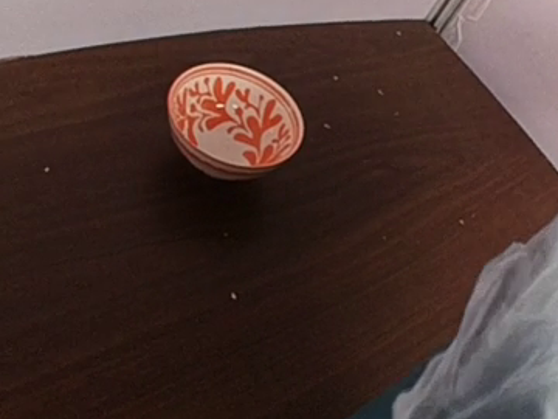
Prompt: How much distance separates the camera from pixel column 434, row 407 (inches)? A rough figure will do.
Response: 4 inches

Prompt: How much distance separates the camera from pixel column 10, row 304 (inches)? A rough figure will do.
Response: 13 inches

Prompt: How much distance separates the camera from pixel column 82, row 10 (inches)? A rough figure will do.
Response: 18 inches

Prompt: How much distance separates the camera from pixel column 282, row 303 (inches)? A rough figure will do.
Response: 16 inches

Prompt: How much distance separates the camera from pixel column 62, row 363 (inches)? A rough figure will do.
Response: 12 inches

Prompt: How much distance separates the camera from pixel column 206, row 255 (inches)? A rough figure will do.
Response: 16 inches

